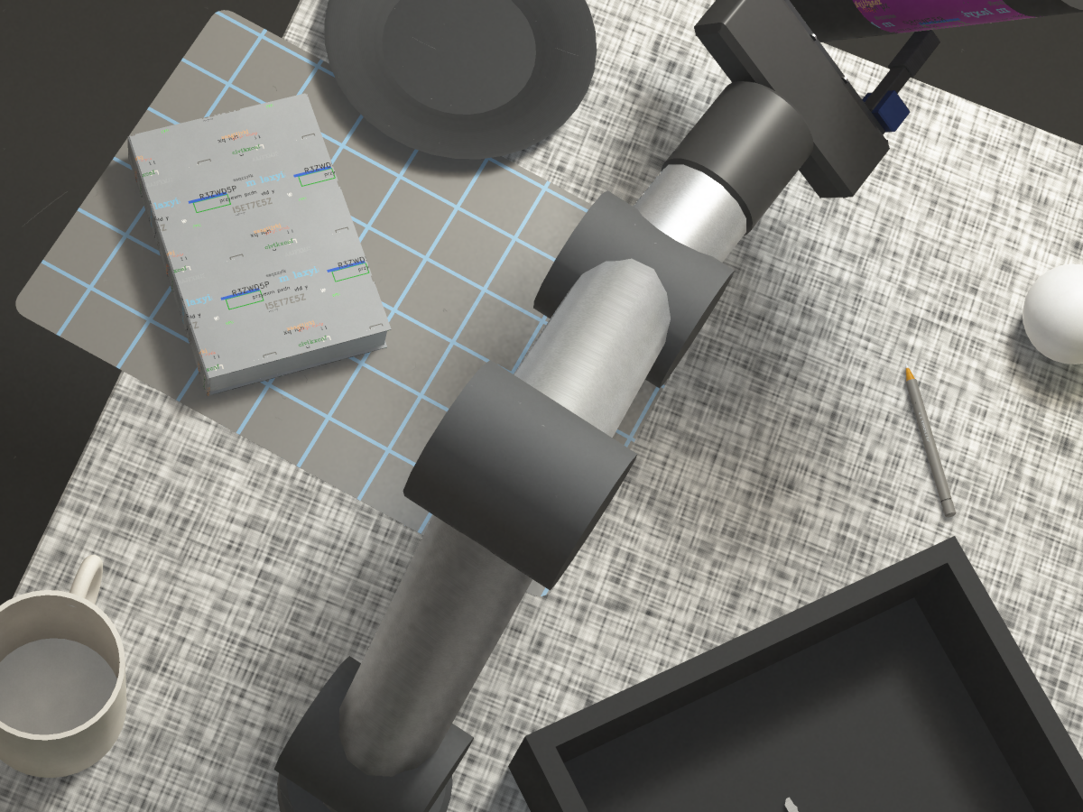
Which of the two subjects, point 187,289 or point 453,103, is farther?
point 453,103

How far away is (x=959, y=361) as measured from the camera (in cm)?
164.4

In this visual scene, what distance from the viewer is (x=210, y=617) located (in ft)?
4.93

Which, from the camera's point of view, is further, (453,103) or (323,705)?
(453,103)

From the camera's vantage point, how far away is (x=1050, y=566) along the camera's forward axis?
159.8cm

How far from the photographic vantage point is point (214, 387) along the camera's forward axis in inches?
61.12

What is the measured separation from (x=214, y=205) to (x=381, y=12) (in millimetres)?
198

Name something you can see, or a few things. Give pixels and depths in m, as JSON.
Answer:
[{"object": "pen", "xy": [930, 444], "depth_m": 1.610}]

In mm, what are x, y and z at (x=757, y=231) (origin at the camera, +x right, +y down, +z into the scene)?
(146, -118, 1658)

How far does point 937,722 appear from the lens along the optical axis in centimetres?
154.4

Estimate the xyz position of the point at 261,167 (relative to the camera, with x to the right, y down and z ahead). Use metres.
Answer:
(-0.181, -0.154, 1.589)

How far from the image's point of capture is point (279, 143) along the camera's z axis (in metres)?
1.60

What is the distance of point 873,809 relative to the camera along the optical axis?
1.52 m

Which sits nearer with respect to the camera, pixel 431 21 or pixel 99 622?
pixel 99 622

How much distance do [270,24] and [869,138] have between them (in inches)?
43.71

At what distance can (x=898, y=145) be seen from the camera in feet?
5.58

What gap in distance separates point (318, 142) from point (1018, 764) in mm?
598

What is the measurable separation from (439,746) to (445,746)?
1.1 centimetres
